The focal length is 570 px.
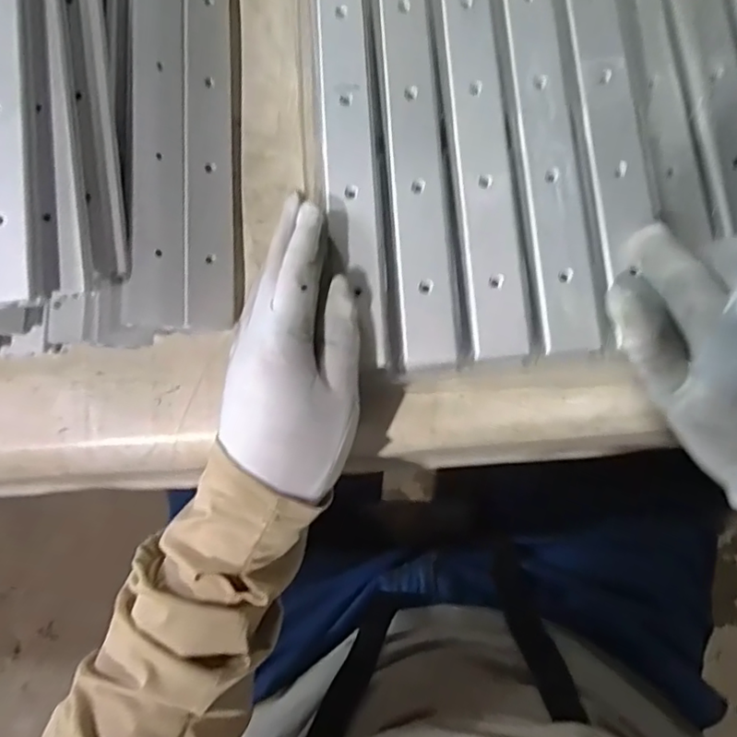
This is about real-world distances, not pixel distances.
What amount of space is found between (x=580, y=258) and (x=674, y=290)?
5.6 centimetres

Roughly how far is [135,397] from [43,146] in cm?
14.9

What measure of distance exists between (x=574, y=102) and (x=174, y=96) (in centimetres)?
24.2

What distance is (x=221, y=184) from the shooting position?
14.18 inches

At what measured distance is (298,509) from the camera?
0.29 m

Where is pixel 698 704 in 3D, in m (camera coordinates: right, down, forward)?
(0.249, 0.251, 0.434)

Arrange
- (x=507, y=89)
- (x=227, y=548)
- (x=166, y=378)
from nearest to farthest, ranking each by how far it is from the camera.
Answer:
(x=227, y=548) → (x=507, y=89) → (x=166, y=378)

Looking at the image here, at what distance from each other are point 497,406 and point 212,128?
25.0 cm

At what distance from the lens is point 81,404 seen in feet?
1.21

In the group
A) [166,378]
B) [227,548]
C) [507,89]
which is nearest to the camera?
[227,548]

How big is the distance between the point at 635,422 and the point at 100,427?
32.3 cm

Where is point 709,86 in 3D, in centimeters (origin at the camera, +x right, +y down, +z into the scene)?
(20.9, -17.2, 31.7)

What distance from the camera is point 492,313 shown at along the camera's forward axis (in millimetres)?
311

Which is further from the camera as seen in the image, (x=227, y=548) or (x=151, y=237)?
(x=151, y=237)

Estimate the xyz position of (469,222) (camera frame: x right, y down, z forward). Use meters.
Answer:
(0.058, -0.083, 0.314)

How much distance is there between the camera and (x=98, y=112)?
315mm

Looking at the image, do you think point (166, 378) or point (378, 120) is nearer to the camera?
point (378, 120)

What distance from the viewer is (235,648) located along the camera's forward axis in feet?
0.96

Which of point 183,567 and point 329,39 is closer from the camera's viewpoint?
point 183,567

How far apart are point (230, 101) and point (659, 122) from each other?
27.2 centimetres

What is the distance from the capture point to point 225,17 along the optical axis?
0.37 m

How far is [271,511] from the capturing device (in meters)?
0.29

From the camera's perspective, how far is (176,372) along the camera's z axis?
36.0 cm
